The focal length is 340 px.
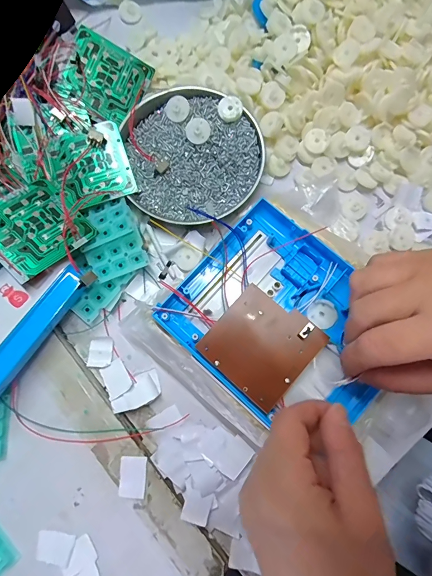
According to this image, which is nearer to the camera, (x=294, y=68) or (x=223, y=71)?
(x=294, y=68)

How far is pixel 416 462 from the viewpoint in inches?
12.51

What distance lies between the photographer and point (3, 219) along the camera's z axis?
0.275m

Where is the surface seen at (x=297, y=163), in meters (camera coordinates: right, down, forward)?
(0.080, -0.122, 0.336)

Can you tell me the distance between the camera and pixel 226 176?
32.5 cm

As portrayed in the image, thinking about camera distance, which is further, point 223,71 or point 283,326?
point 223,71

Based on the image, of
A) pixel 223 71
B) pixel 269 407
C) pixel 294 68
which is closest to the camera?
pixel 269 407

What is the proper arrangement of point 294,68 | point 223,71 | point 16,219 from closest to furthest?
point 16,219
point 294,68
point 223,71

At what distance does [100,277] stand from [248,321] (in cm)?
13.4

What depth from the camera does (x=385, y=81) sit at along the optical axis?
1.023 ft

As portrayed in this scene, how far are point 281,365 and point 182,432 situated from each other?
10.0 cm

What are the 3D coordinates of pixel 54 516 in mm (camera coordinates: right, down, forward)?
(-126, 178, 267)

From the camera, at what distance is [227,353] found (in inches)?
10.34

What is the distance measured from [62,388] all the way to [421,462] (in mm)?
329

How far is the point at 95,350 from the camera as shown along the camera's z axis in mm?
300

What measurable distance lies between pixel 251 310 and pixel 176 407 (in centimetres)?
10.6

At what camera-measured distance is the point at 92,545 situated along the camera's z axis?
261 millimetres

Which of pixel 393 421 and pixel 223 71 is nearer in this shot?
pixel 393 421

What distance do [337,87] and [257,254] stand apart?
0.177 metres

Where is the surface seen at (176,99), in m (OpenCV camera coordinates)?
(-0.038, -0.179, 0.326)

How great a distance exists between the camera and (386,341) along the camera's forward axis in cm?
18.6

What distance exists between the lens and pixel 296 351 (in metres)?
0.260

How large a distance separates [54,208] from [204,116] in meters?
0.164
